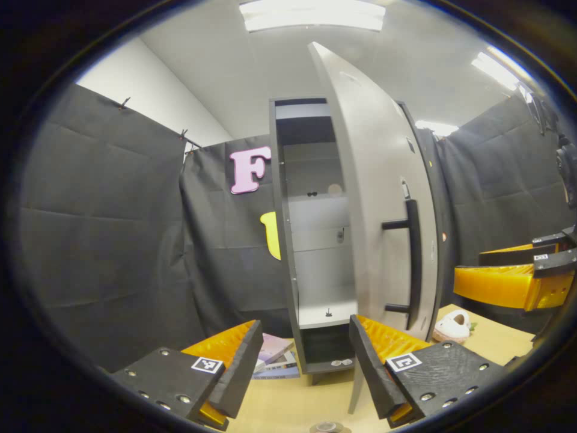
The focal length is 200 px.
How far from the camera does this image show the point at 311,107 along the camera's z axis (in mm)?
234

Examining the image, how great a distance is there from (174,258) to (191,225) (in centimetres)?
12.7

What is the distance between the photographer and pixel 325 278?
343 mm

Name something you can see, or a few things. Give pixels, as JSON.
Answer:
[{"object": "grey cabinet door", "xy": [377, 199]}, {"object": "wooden table", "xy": [302, 403]}, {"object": "white toy", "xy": [452, 327]}, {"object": "bottle cap", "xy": [329, 426]}]

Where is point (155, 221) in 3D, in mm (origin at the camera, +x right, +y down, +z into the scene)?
(-380, 14, 453)

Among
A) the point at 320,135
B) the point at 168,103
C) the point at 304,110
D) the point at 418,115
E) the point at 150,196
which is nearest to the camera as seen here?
the point at 304,110

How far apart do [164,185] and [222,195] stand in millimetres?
201

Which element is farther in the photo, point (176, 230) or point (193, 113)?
point (193, 113)

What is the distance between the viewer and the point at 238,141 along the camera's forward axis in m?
0.638

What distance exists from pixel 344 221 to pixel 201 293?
46.4 centimetres

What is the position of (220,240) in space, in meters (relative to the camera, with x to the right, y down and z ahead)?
(-0.198, 0.079, 0.528)

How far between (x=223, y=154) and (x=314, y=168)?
1.337ft

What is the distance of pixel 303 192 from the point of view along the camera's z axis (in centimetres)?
36.7

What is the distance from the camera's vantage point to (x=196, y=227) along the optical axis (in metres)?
0.537

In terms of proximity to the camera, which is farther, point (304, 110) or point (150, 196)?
point (150, 196)

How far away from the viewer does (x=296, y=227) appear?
0.358 meters

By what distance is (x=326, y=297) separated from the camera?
28.9 centimetres

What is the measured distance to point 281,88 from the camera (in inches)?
41.90
